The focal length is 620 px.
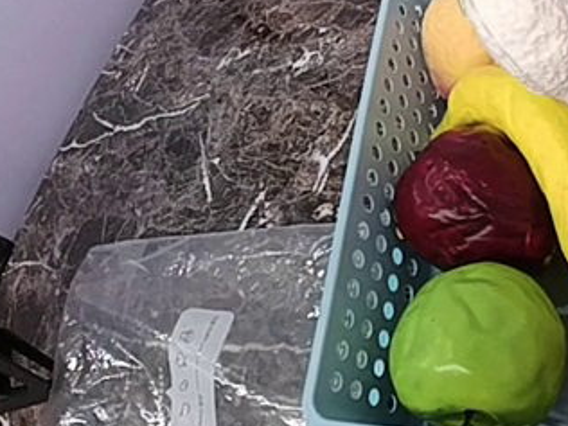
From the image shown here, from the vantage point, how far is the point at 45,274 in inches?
25.37

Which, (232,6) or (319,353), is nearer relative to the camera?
(319,353)

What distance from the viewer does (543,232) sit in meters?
0.261

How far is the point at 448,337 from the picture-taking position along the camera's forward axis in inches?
9.08

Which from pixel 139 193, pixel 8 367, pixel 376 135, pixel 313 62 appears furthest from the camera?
pixel 139 193

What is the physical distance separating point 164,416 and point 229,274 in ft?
0.376

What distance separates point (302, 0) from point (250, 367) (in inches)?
13.78

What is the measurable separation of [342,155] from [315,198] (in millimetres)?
36

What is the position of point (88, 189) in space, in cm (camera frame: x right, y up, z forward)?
(-21.6, 2.8, 66.0)

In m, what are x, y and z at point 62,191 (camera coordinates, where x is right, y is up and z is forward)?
(-0.267, 0.029, 0.710)

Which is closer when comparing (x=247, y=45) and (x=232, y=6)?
(x=247, y=45)

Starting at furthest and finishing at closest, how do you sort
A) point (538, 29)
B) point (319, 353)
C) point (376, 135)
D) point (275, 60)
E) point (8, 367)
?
point (275, 60), point (8, 367), point (376, 135), point (319, 353), point (538, 29)

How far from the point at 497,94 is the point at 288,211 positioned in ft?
0.636

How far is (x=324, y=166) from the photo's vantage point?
44.0 centimetres

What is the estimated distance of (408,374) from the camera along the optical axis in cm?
24.0

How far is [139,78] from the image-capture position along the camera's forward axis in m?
0.711

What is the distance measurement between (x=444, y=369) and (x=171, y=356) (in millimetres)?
269

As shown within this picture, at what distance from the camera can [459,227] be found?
0.272 m

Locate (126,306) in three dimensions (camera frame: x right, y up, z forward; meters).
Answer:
(-0.135, -0.078, 0.512)

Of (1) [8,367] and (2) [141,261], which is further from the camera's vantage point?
(2) [141,261]

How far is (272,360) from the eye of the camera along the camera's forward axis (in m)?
0.387

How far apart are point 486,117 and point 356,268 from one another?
101mm

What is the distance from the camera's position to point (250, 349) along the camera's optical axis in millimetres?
402
